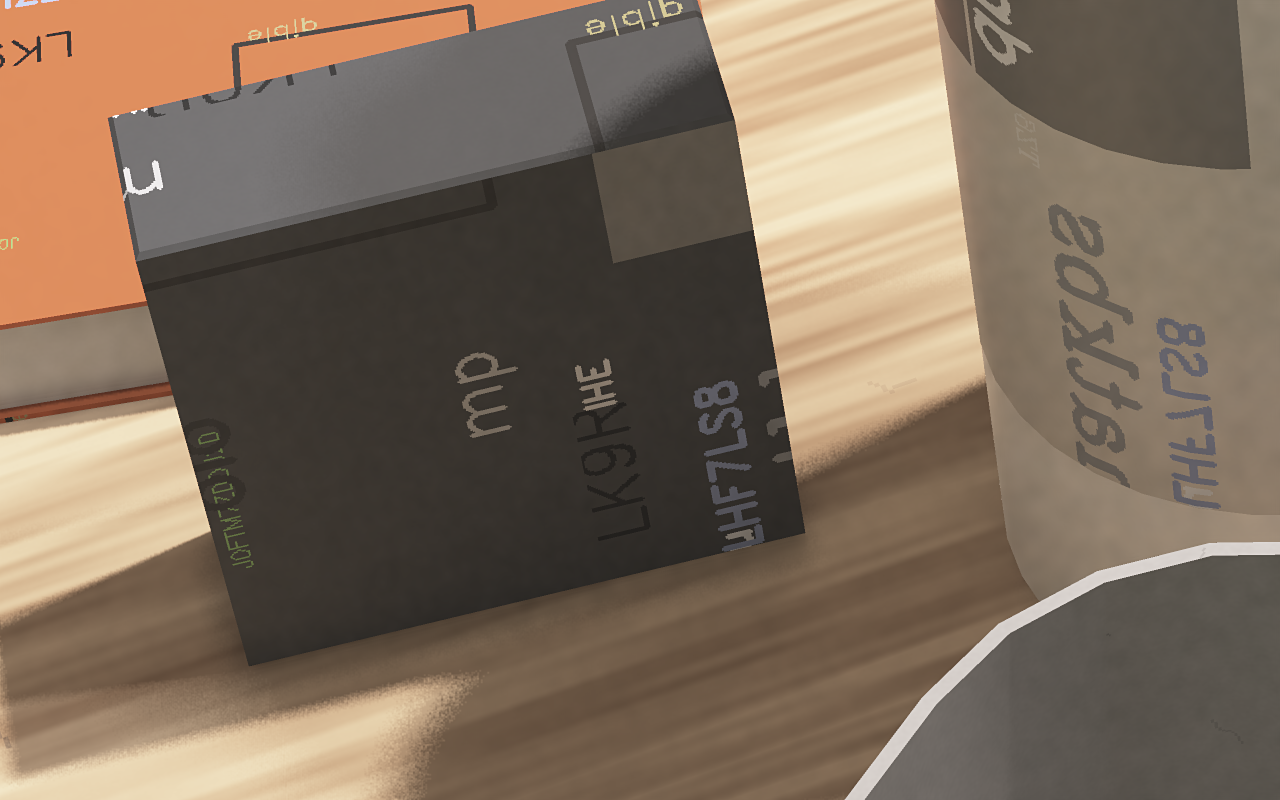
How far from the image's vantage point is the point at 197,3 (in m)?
0.89

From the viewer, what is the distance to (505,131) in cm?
76.7

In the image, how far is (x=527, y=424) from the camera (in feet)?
2.61

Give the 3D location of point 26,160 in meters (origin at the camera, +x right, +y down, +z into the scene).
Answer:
(-0.093, -0.036, 0.871)

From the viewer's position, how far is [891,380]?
84.2 cm

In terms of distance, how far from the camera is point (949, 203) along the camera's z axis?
86.6 centimetres

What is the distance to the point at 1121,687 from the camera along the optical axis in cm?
70.4

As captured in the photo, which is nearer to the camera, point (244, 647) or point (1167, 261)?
point (1167, 261)

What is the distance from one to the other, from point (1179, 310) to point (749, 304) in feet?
0.25

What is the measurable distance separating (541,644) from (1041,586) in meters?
0.07

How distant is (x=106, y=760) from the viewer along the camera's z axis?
81.1 centimetres

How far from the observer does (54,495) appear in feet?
2.79

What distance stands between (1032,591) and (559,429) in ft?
0.23

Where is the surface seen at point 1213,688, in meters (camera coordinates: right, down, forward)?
(0.071, 0.036, 0.708)

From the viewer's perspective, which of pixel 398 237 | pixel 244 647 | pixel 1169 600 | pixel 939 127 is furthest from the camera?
pixel 939 127

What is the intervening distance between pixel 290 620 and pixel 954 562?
0.10 m

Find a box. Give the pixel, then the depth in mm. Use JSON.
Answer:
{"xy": [463, 321], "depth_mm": 780}

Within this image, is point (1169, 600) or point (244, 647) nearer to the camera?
point (1169, 600)
